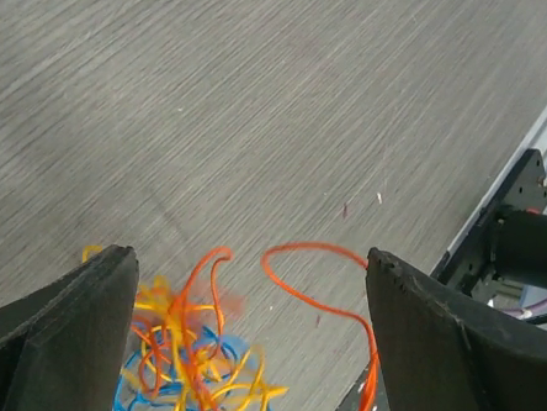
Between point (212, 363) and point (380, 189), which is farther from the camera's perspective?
point (380, 189)

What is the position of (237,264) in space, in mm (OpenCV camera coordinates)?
(-20, 32, 265)

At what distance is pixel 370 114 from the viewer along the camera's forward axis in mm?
318

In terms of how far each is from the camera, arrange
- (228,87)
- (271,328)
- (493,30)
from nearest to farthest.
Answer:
(228,87) → (271,328) → (493,30)

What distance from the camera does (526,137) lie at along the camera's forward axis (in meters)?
0.468

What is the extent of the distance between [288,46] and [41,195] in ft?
0.496

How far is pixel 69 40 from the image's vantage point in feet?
0.632

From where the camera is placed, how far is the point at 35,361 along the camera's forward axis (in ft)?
0.261

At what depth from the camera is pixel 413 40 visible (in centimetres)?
33.6

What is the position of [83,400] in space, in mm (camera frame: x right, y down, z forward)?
(-41, 42, 102)

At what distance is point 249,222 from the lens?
266 millimetres

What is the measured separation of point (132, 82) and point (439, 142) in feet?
0.819

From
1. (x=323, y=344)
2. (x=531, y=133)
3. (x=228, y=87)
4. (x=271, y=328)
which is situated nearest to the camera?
(x=228, y=87)

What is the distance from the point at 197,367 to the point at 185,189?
9.5 cm

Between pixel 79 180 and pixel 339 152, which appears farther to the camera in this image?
pixel 339 152

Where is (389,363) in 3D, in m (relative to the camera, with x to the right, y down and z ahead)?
(0.029, 0.040, 0.123)

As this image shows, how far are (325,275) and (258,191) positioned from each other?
8.1 centimetres

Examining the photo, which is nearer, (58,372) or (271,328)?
(58,372)

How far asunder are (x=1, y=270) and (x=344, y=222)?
20.0 cm

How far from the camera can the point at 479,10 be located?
0.385 meters

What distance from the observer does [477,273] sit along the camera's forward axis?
1.375 ft

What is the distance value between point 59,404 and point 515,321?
86mm

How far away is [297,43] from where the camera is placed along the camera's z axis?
270 millimetres
